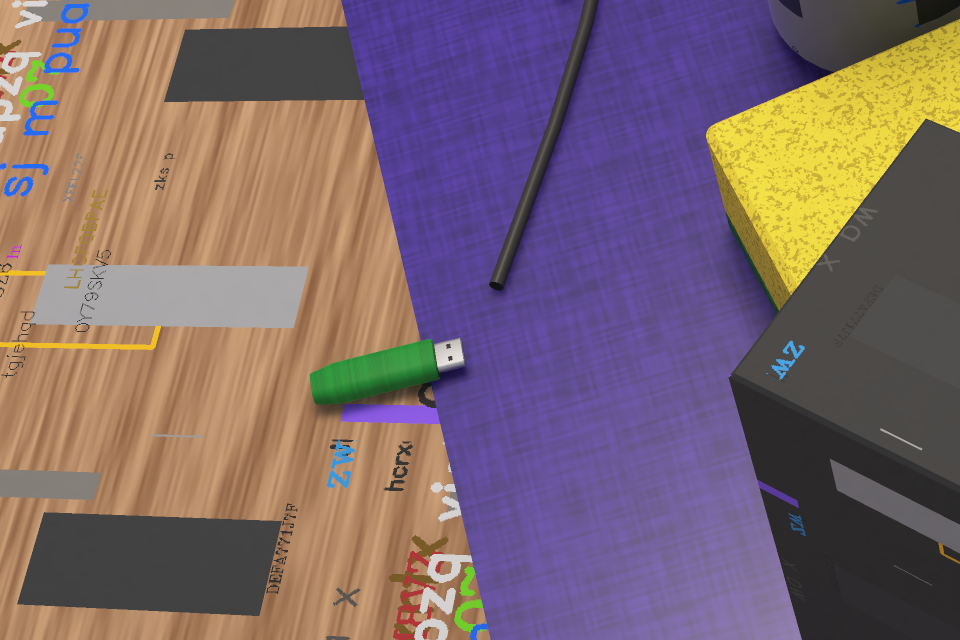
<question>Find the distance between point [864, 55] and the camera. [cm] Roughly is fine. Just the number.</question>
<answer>64</answer>
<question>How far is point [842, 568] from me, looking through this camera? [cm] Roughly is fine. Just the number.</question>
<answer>47</answer>
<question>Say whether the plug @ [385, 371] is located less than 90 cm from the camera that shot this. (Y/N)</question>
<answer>Y</answer>
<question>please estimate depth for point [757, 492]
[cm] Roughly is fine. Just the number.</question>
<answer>60</answer>
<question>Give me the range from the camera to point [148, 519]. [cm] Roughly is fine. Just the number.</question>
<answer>63</answer>
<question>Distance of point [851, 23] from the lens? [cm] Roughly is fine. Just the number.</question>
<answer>63</answer>
